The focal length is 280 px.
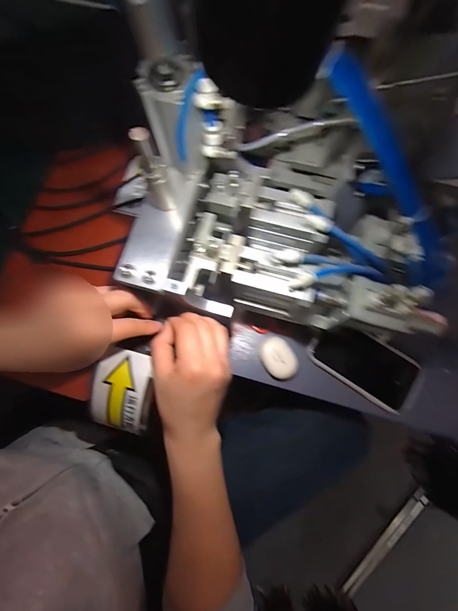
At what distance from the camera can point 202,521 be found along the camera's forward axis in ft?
0.849

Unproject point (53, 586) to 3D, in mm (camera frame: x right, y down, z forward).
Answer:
(-108, 173, 175)

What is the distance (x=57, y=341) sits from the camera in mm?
256

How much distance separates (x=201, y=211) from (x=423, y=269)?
0.794 ft

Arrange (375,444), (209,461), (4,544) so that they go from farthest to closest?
(375,444) → (209,461) → (4,544)

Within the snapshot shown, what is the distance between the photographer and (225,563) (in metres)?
0.250

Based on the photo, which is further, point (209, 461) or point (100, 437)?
point (100, 437)

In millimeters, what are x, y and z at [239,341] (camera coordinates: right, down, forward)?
(17, 54, 433)

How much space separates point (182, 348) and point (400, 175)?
229 mm

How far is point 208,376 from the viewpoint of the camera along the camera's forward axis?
237 mm

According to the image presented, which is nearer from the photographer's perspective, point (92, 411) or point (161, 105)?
point (161, 105)

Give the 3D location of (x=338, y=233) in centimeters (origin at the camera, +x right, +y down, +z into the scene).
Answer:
(10.8, -7.0, 27.9)

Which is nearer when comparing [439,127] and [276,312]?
[439,127]

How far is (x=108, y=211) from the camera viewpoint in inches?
13.30

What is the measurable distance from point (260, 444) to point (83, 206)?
438 millimetres

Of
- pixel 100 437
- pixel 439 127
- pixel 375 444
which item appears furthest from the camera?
pixel 375 444

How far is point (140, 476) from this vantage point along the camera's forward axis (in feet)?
1.067

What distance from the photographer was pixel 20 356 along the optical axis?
0.261 metres

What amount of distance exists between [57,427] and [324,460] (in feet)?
1.285

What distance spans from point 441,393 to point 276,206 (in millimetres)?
374

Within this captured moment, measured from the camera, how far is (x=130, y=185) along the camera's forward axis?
1.137 feet

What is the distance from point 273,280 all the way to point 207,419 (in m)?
0.145

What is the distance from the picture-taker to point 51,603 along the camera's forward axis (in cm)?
16.6
